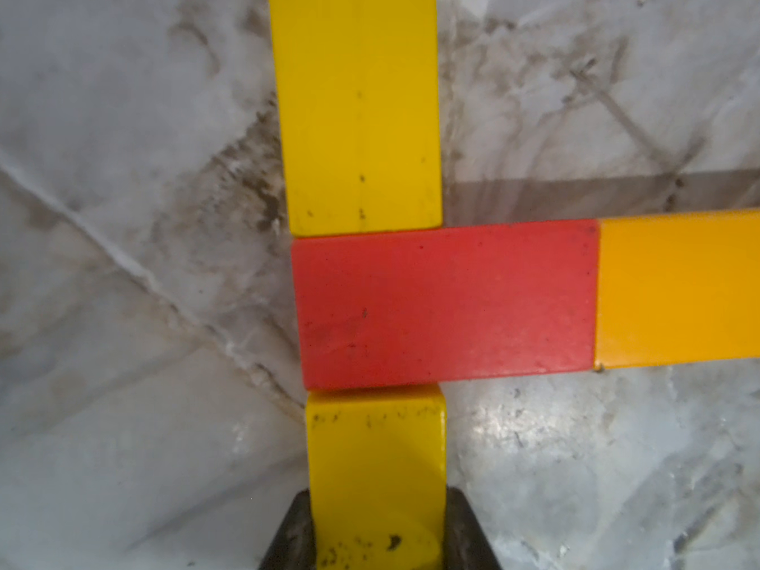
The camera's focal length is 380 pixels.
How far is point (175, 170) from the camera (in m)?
0.084
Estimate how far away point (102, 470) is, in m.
0.095
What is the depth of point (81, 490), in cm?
9.5
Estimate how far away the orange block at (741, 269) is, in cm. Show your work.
Physical span ≈ 2.9 cm
Opposite edges: (737, 211), (748, 357)
Span in the image = sqrt((748 - 737)^2 + (357 - 211)^2) = 146 px
Depth = focal length * physical span / span in the image = 380 * 2.9 / 146 = 7.5 cm
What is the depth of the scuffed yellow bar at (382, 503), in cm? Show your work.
Physical span ≈ 2.9 cm
Opposite edges: (310, 506), (446, 501)
Span in the image = sqrt((446 - 310)^2 + (506 - 501)^2) = 136 px
Depth = focal length * physical span / span in the image = 380 * 2.9 / 136 = 8.1 cm
